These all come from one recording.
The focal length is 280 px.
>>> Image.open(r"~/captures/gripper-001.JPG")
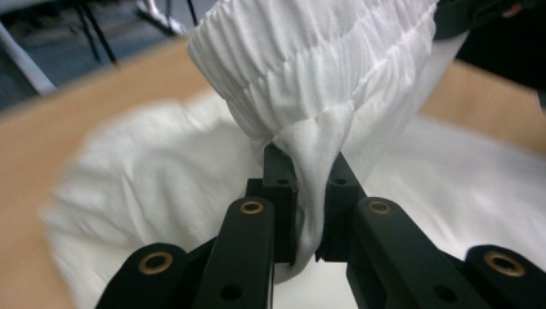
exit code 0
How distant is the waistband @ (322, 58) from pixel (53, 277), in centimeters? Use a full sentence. The distance of pixel (53, 277) from the waistband @ (322, 58) is about 27.8 cm.
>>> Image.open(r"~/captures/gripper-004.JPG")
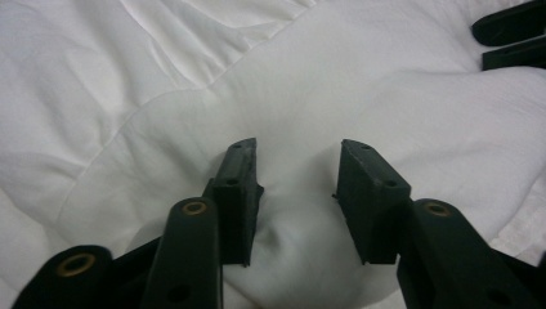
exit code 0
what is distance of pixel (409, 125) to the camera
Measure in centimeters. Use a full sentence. The picture puts pixel (409, 125) at a depth of 17.3 cm.
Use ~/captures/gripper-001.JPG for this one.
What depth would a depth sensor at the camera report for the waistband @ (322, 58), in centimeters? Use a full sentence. The camera depth at the waistband @ (322, 58) is 9.2 cm.
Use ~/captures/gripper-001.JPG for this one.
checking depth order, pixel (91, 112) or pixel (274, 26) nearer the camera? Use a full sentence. Between pixel (91, 112) and pixel (274, 26), the lens is nearest to pixel (274, 26).
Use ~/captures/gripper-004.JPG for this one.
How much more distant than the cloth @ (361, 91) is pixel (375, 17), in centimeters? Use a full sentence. Relative to the cloth @ (361, 91), pixel (375, 17) is further back by 2.9 cm.
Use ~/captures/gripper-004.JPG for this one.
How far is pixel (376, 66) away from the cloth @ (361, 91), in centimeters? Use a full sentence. The estimated distance from the cloth @ (361, 91) to pixel (376, 66) is 2.5 cm.
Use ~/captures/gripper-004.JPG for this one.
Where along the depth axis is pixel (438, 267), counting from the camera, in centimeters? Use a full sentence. Pixel (438, 267) lies at roughly 5.8 cm from the camera.
